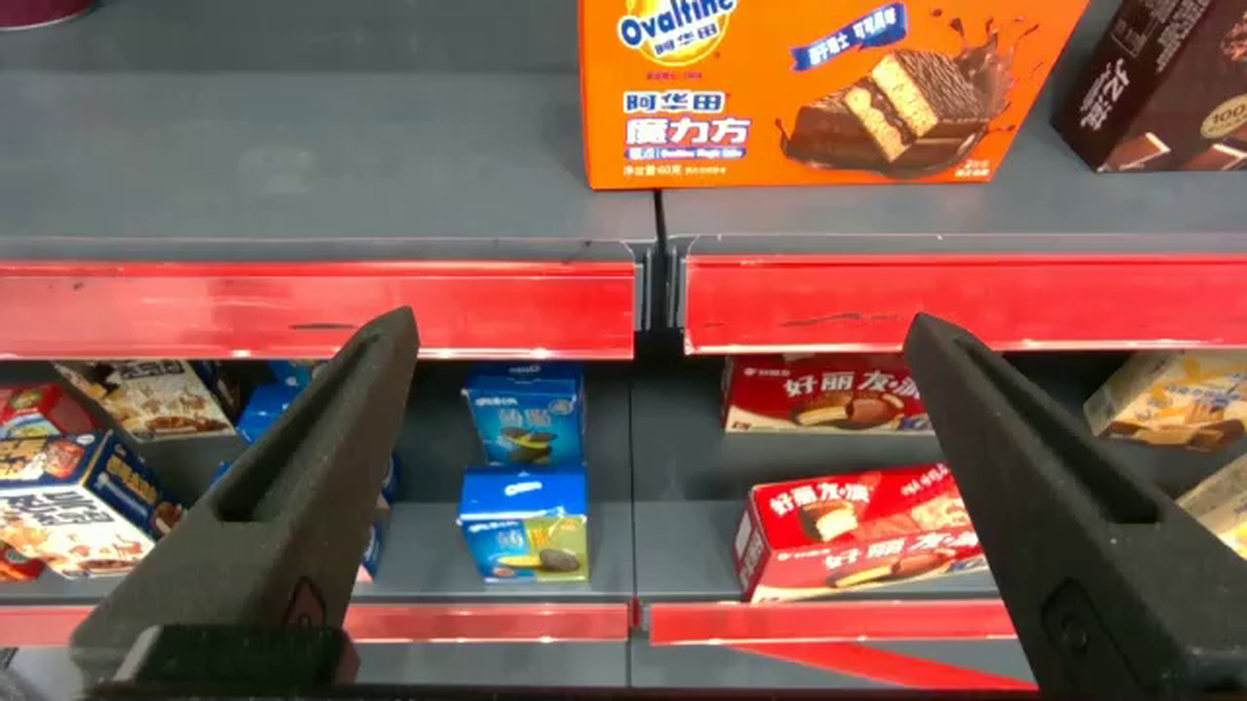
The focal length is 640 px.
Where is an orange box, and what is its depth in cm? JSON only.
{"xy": [751, 90], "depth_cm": 23.6}
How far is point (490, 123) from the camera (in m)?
0.309
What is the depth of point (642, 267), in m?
0.248
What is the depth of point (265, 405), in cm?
51.0
